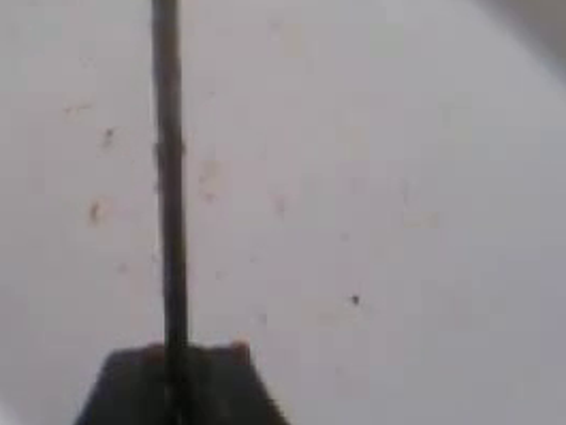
**Question:** So how far away from us is the point at (261, 212) in this picture?
A: 20 in
B: 10 in
C: 5 in
**Answer:** B: 10 in

**Question:** Find the distance between the point at (69, 308) and the camera.
A: 5 in
B: 16 in
C: 27 in
D: 9 in
**Answer:** D: 9 in

**Question:** Report the depth value at the point at (381, 387).
A: 6 in
B: 15 in
C: 10 in
**Answer:** C: 10 in

**Question:** The point at (505, 423) to the point at (381, 387), how far?
A: 1 in
B: 2 in
**Answer:** A: 1 in

**Question:** Checking: how far is the point at (169, 165) from my camera right now?
A: 4 in
B: 10 in
**Answer:** B: 10 in

**Question:** how far away is the point at (549, 274) from the camera in this shot
A: 10 in
B: 20 in
**Answer:** A: 10 in

**Question:** Distance of the point at (69, 308) relative to the point at (549, 274)?
A: 43 in
B: 20 in
C: 10 in
D: 5 in
**Answer:** D: 5 in

